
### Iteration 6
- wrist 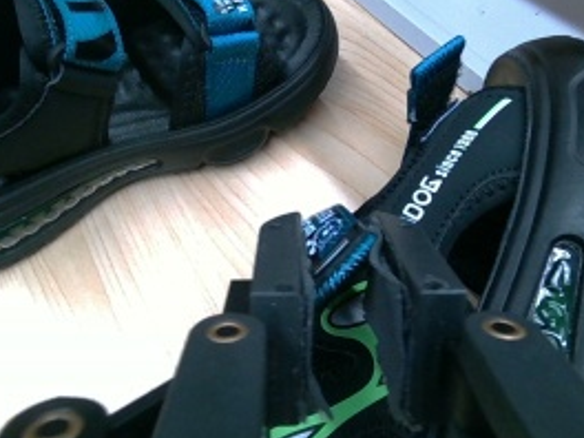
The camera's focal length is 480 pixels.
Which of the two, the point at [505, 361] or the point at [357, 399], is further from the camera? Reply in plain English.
Between the point at [505, 361] and the point at [357, 399], the more distant from the lens is the point at [357, 399].
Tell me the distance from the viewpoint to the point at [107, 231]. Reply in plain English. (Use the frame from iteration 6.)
The point at [107, 231] lies at roughly 19 cm from the camera.

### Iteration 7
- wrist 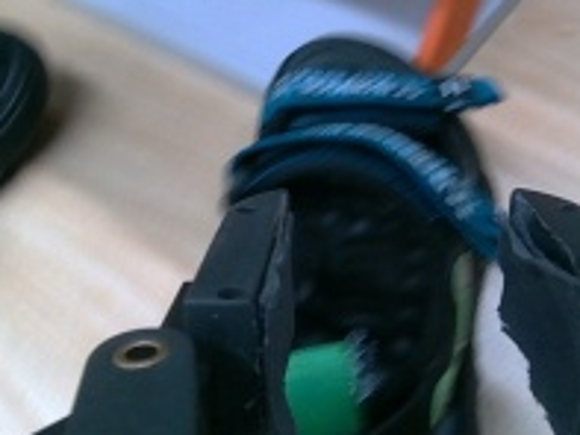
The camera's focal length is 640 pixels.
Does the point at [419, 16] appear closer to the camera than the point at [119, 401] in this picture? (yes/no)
No
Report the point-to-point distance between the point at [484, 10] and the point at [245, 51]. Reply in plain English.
Between the point at [484, 10] and the point at [245, 51], the distance is 11 cm.

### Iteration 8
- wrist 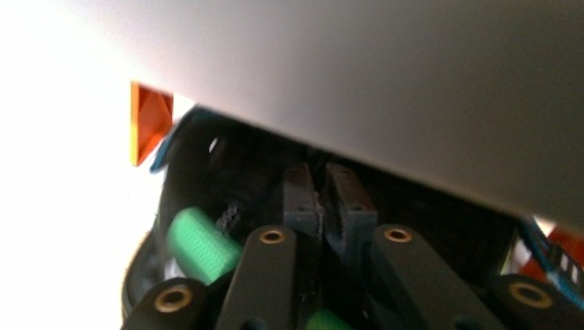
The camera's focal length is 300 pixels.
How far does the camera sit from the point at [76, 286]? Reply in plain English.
Judging by eye, the point at [76, 286] is 17 cm from the camera.
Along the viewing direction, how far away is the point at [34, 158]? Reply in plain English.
The distance between the lens and the point at [34, 158] is 22 cm.
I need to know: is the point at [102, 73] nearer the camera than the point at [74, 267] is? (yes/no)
No
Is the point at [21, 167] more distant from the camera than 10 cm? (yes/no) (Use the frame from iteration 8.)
Yes
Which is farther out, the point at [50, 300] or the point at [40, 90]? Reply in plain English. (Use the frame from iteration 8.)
Measured from the camera, the farther of the point at [50, 300] and the point at [40, 90] is the point at [40, 90].
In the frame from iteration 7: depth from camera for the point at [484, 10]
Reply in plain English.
Looking through the camera, the point at [484, 10] is about 28 cm away.
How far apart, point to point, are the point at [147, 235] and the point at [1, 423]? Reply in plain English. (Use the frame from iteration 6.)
The estimated distance from the point at [1, 423] to the point at [147, 235] is 8 cm.
